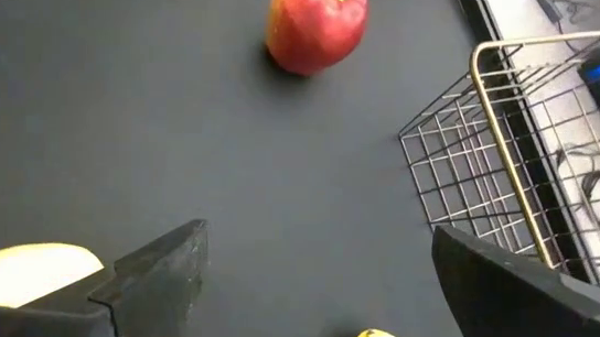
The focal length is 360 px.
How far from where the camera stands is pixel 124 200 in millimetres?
250

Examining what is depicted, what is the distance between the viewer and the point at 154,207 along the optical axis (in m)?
0.256

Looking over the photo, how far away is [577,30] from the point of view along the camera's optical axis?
224.9cm

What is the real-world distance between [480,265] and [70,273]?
203 millimetres

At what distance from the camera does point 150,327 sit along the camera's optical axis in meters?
0.071

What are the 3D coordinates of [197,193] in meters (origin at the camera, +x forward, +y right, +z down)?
(0.270, -0.077, 0.019)

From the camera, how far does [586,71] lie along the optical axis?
2132 mm

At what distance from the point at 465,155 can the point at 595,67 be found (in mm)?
2347

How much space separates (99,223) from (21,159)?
6.6 centimetres

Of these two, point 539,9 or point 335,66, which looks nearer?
point 335,66

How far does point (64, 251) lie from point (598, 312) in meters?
0.229

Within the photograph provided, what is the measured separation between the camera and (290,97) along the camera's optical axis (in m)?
0.322

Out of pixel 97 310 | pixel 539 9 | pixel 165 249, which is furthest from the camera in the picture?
pixel 539 9

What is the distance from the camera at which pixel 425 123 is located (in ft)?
1.214

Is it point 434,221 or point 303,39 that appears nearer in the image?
point 303,39

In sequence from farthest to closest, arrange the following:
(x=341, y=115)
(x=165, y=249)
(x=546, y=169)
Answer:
1. (x=546, y=169)
2. (x=341, y=115)
3. (x=165, y=249)

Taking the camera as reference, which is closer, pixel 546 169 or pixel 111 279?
pixel 111 279

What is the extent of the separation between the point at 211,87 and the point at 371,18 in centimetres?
19.5

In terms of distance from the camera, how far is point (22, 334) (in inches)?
1.59

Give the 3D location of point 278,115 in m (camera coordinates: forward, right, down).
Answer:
(0.313, -0.019, -0.046)

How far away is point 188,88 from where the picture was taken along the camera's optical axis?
29.0 centimetres

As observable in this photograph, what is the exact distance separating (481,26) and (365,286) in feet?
1.104

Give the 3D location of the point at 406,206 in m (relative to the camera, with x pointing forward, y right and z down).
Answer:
(0.337, 0.099, 0.036)
